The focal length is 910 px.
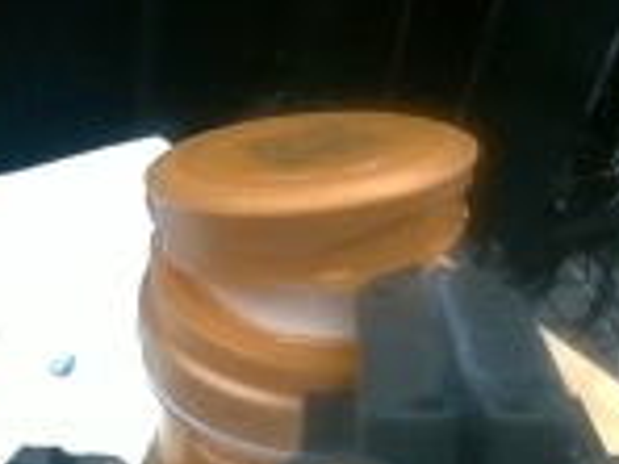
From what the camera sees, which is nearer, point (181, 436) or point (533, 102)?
point (181, 436)

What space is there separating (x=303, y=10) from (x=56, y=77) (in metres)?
0.426

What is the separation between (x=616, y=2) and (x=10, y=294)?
45.44 inches

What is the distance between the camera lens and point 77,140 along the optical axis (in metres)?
1.652

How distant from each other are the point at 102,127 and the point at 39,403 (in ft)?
5.115

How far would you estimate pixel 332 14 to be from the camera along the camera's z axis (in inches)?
56.73

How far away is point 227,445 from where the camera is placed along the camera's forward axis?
100mm

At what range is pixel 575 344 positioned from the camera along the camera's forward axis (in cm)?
164.1

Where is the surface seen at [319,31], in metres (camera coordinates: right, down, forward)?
(0.019, -0.311, 1.458)

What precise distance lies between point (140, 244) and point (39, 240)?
2.09 inches

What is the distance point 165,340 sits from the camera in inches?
3.99

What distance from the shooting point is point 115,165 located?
57.8 cm

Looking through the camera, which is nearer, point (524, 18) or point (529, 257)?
point (524, 18)

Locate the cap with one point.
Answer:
[311, 211]

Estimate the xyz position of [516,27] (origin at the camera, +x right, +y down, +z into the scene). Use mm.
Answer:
(318, -311, 1407)

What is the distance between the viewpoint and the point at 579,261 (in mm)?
1856

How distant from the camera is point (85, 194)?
1.791 feet

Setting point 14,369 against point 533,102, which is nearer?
point 14,369
